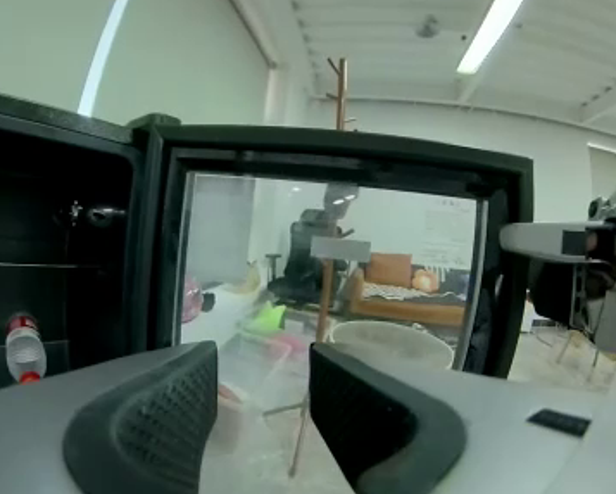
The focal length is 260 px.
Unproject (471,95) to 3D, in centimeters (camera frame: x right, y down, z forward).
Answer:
(217.3, -184.3, 281.3)

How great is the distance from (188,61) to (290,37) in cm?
140.4

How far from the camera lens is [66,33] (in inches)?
18.42

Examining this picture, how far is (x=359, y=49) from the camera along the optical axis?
233.9cm

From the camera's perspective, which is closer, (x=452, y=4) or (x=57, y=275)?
(x=57, y=275)

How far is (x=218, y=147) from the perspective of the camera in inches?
8.89

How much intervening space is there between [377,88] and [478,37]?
161.0 centimetres

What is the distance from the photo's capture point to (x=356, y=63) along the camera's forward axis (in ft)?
8.506

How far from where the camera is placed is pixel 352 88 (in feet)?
9.929

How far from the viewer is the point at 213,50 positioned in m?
1.301

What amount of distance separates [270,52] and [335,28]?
71.1cm

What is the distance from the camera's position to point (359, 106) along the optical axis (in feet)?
10.345

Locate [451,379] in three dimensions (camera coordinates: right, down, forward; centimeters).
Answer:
(4.6, 4.2, 7.6)

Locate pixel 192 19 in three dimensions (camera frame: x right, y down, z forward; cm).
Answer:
(-60.9, -127.1, 104.1)

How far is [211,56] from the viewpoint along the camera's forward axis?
129.5cm

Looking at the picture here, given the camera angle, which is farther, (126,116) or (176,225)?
(126,116)

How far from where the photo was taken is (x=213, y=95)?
4.650 feet

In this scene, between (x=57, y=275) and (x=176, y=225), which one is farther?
(x=57, y=275)

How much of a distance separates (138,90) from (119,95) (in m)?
0.113

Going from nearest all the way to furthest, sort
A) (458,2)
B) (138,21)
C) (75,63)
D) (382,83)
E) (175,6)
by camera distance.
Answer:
1. (75,63)
2. (138,21)
3. (175,6)
4. (458,2)
5. (382,83)

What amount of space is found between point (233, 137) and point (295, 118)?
9.112 feet

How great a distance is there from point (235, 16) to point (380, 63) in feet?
5.936

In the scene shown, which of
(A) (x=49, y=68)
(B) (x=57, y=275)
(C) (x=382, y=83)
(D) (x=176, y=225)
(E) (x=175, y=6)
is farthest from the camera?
(C) (x=382, y=83)
